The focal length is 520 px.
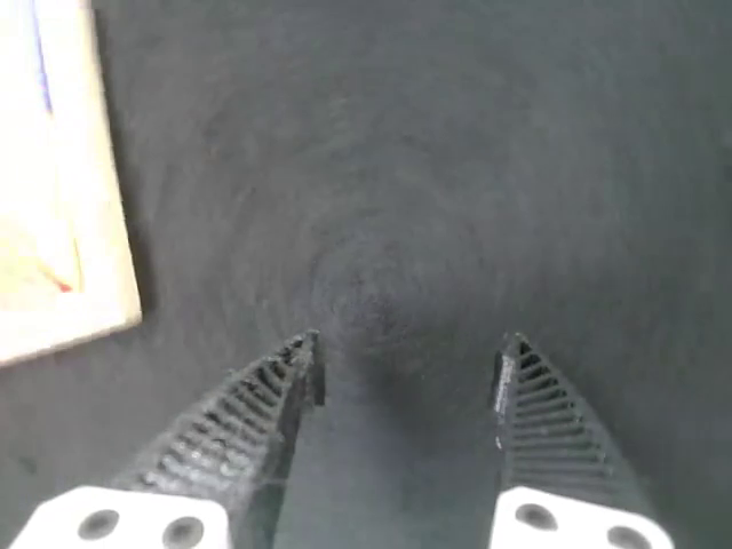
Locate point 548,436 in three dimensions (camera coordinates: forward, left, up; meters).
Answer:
(0.094, -0.034, -0.030)

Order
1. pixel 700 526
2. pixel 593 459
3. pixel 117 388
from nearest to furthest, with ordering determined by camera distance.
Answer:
1. pixel 593 459
2. pixel 700 526
3. pixel 117 388

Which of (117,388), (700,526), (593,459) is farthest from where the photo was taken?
(117,388)

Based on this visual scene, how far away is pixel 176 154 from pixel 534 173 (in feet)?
0.31

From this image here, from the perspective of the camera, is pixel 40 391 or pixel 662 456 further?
pixel 40 391

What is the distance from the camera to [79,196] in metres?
0.14

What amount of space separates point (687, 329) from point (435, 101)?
0.267 ft

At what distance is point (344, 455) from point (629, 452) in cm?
6.8

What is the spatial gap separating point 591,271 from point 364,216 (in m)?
0.06

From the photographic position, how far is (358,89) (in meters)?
0.14

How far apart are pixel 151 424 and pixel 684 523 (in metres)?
0.13

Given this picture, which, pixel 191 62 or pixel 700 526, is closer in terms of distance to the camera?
pixel 700 526

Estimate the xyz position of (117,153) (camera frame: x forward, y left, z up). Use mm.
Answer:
(146, 68, 32)

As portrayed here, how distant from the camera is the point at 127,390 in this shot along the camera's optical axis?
142 millimetres

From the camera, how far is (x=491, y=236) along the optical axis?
0.422 ft

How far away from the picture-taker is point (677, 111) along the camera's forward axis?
122mm

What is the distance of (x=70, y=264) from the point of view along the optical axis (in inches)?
5.69

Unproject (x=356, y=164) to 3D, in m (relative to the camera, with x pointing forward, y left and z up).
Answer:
(0.135, 0.001, 0.027)

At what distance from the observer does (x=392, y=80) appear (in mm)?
134

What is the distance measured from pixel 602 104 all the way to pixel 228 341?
11.1cm

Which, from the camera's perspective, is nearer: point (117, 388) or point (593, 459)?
point (593, 459)

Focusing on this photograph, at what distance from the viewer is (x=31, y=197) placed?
14.8cm

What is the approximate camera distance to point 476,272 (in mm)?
129
